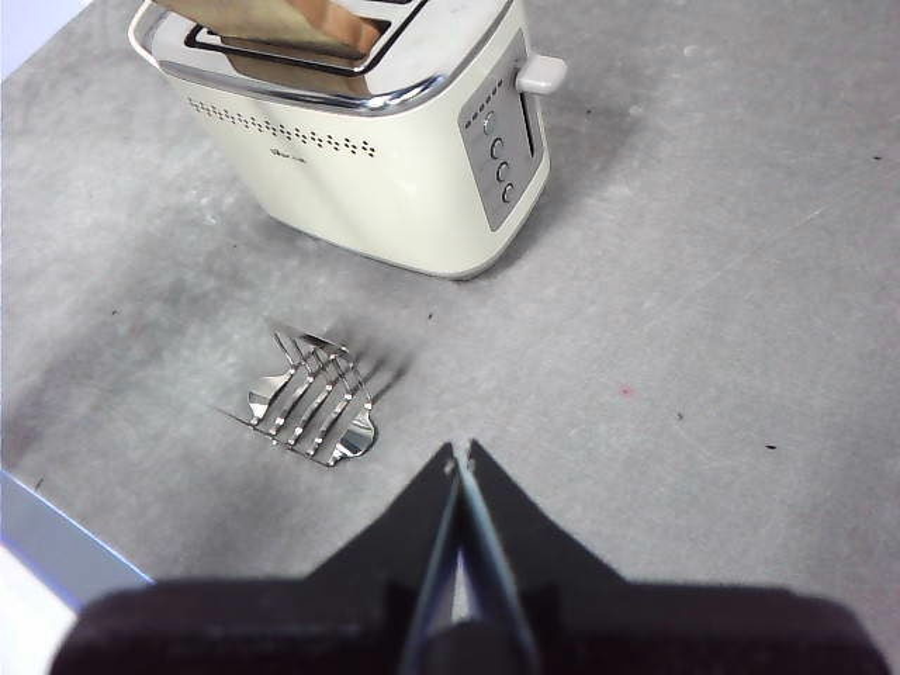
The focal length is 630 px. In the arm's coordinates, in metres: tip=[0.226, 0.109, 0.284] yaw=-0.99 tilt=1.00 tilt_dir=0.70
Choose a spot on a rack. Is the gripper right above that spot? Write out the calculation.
Rack: pixel (311, 401)
Where the gripper would land: below the picture
Offset right in the picture ≈ -0.164 m
Offset up in the picture ≈ 0.187 m
Picture right, in the arm's axes = (cos(yaw), sin(yaw)) = (cos(-0.99), sin(-0.99)) = (0.549, -0.836)
Picture up, in the arm's axes = (-sin(yaw), cos(yaw)) = (0.836, 0.549)
Move = offset right × picture right + offset up × picture up = -0.164 × (0.549, -0.836) + 0.187 × (0.836, 0.549) = (0.066, 0.240) m
Goal = tip + move = (0.226, 0.109) + (0.066, 0.240) = (0.292, 0.349) m
Length of the move = √(0.066² + 0.240²) = 0.249 m
Lined up (within 0.02 m)? 0.249 ≥ 0.02, so no
